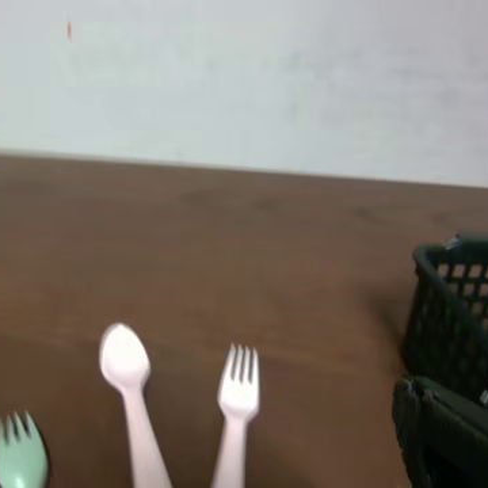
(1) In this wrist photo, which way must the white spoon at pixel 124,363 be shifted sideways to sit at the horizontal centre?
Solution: right
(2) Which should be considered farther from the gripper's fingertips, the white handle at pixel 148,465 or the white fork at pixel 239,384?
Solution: white fork
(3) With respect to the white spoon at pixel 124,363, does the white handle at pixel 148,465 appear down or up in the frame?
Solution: down
